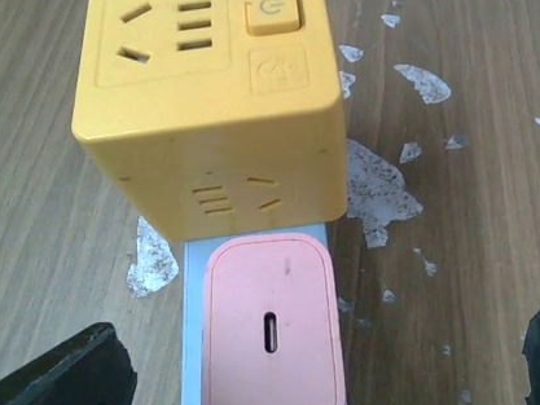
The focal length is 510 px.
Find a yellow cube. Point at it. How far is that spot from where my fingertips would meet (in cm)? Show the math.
Where the fingertips would meet: pixel (328, 350), depth ≈ 9.6 cm
Yellow cube: pixel (210, 106), depth ≈ 10.7 cm
Ahead = object depth − fingertip depth = 10.7 − 9.6 = 1.1 cm
Right of the fingertips ≈ -2.5 cm
Down from the fingertips ≈ -4.8 cm
Total distance = √(ahead² + right² + down²) = √(1.1² + (-2.5)² + (-4.8)²) = 5.5 cm
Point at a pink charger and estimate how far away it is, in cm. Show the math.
Location: (273, 394)
Edges: (203, 342), (339, 342)
Span in pixels = 339 − 203 = 136 px
True span ≈ 2.7 cm
Distance = focal length × true span ÷ span in pixels = 510 × 2.7 ÷ 136 = 10.1 cm
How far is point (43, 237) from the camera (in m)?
0.189
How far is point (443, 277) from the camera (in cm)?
17.5
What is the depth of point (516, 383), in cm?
15.8
